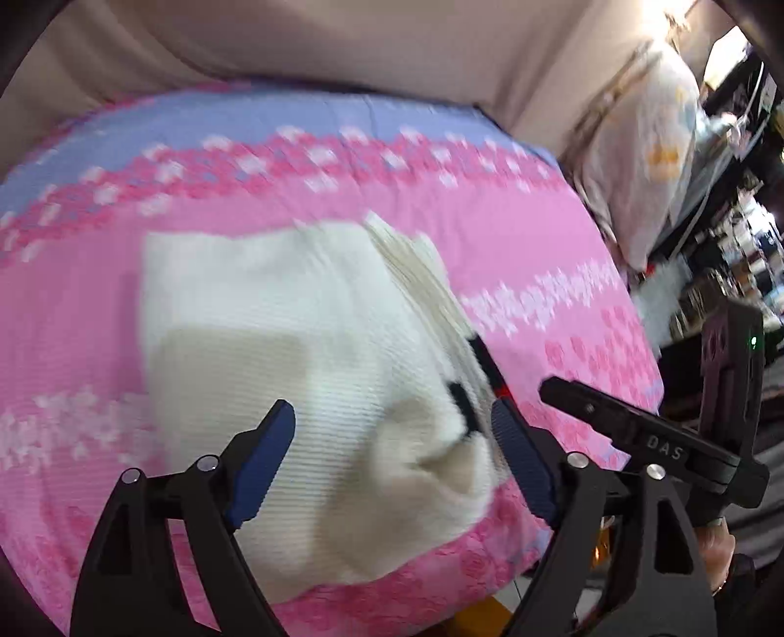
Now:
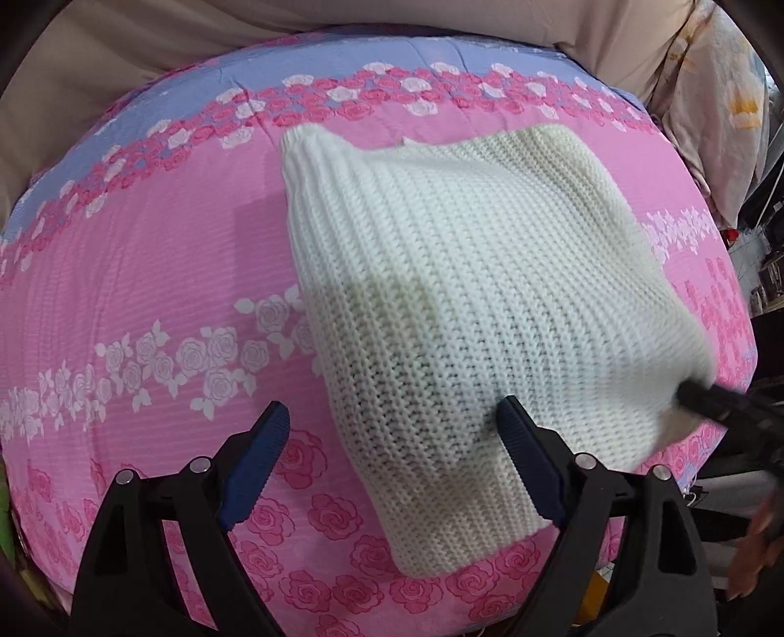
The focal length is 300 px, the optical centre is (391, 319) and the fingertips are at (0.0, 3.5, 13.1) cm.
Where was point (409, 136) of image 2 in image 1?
[300, 217]
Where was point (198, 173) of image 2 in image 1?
[119, 240]
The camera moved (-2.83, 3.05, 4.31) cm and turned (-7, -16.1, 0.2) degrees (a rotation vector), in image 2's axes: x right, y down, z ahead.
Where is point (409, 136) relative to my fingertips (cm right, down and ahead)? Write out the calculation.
Match in image 1: (300, 217)
Lens distortion: too large to triangulate
Depth ~ 24.6 cm
Right of the camera ~ 1.8 cm
Down from the camera ~ -17.3 cm
From the fingertips = (right, down, depth) - fingertips = (1.8, -17.3, 24.6) - (0.0, 3.5, 13.1) = (1.8, -20.8, 11.5) cm
Is that point where the fingertips would close? no
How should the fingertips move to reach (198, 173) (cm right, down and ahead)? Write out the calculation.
Match in image 1: (119, 240)
Lens distortion: too large to triangulate
Depth ~ 21.9 cm
Right of the camera ~ -18.5 cm
Down from the camera ~ -14.0 cm
From the fingertips = (right, down, depth) - fingertips = (-18.5, -14.0, 21.9) - (0.0, 3.5, 13.1) = (-18.5, -17.5, 8.8) cm
Is that point where the fingertips would close? no
